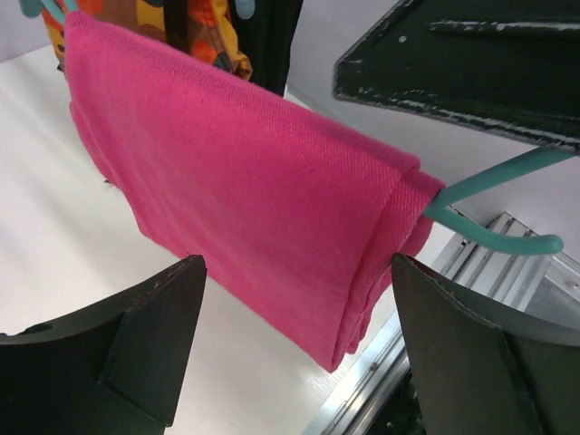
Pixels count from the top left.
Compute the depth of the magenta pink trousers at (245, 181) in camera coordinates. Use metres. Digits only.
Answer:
0.177
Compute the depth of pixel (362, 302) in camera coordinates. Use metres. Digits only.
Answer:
0.175
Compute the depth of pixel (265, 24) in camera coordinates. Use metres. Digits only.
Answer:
0.325
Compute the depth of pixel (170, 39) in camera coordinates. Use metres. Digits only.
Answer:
0.301
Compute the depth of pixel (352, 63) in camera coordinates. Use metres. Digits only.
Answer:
0.112
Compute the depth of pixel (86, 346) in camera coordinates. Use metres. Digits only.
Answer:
0.068
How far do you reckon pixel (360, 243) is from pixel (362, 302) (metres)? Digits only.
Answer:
0.039
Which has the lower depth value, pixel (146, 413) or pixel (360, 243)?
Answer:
pixel (146, 413)
